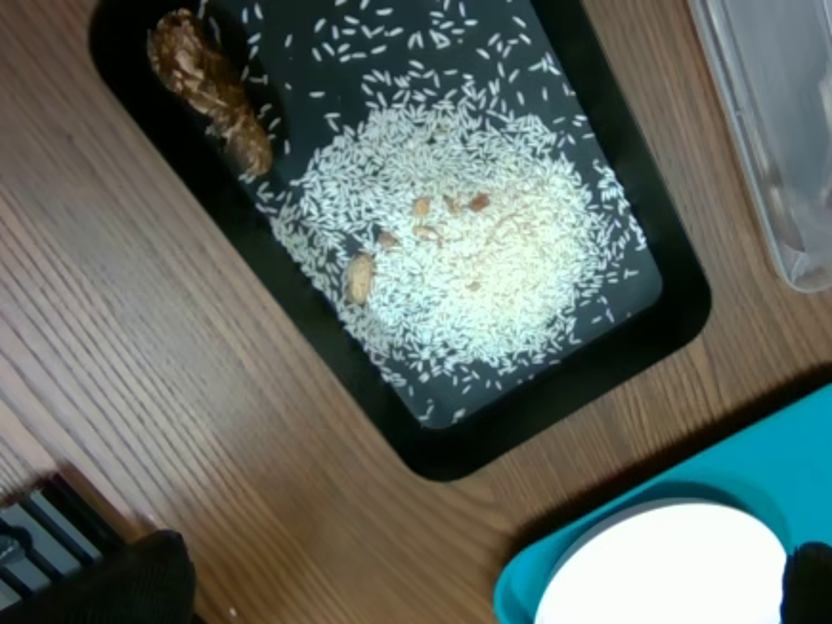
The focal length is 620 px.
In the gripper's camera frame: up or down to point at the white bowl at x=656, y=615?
Down
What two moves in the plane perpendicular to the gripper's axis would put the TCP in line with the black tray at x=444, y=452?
2.8 centimeters to the left and 14.4 centimeters down
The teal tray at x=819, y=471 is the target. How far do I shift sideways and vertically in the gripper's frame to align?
22.9 centimeters to the right and 19.8 centimeters down
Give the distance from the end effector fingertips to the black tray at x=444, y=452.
27.2 centimeters
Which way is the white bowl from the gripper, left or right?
Right
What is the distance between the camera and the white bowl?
45.5 centimeters
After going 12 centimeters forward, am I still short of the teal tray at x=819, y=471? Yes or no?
Yes
